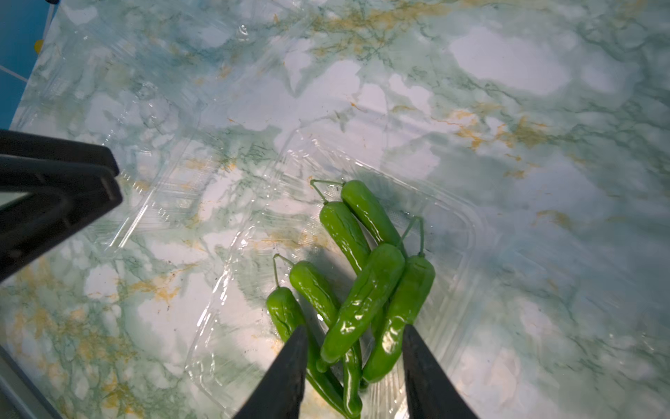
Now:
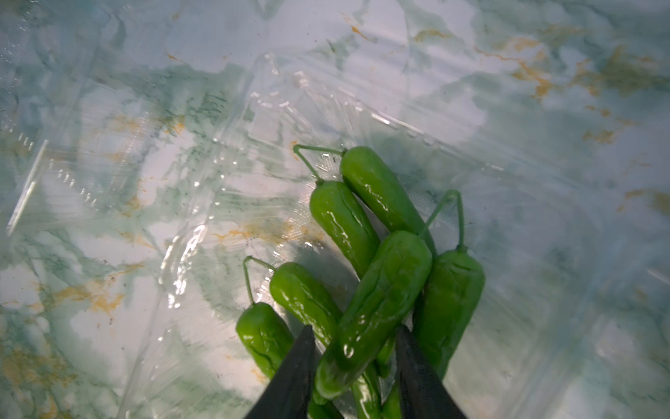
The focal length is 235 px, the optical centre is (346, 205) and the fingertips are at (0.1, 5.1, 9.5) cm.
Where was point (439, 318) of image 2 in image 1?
[404, 299]
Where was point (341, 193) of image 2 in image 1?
[341, 210]
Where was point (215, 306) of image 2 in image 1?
[247, 296]
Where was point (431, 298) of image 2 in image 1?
[401, 286]
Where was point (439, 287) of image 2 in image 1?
[407, 280]
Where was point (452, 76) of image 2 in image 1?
[416, 134]
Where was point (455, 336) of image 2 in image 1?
[415, 310]
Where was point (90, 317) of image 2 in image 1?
[153, 304]
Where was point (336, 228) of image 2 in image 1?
[335, 233]
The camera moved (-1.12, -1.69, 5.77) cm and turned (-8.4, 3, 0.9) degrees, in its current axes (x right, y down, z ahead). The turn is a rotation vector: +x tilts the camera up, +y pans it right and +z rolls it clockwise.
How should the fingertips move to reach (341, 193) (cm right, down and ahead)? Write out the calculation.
In image 1: (341, 210)
Lens distortion: small, but non-square pixels can throw off triangulation
Depth by eye ~ 11.9 cm
Right of the camera = (x - centre x) * depth / focal length = (341 - 346) * 11.9 / 235 = -0.3 cm
Down from the camera = (y - centre y) * depth / focal length = (193 - 205) * 11.9 / 235 = -0.6 cm
Offset = (right, down, depth) - fingertips = (-0.3, -0.6, 11.9) - (0.1, 5.1, 9.5) = (-0.4, -5.7, 2.4) cm
Would closing now pinch that exact spot? no
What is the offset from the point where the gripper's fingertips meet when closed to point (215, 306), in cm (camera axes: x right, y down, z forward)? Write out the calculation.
In image 1: (247, 296)
Lens distortion: small
Without the rotation = (247, 296) rotated by (8.4, -3, -0.9) degrees = (238, 261)
Disparity in y = 261 - 306 = -45 px
Pixels from centre = 261 - 205 = 56 px
Depth = (focal length * move down - pixels from centre * move ahead) / disparity = (235 * (-1.69) - 56 * 5.77) / (-45) = (-397.15 - 323.12) / (-45) = -720.27 / (-45) = 16.0 cm
Right of the camera ~ -9.0 cm
Down from the camera ~ 6.5 cm
Offset = (right, down, depth) - fingertips = (-9.0, 6.5, 16.0) - (0.1, 5.1, 9.5) = (-9.1, 1.4, 6.5) cm
Would closing now pinch that exact spot? no
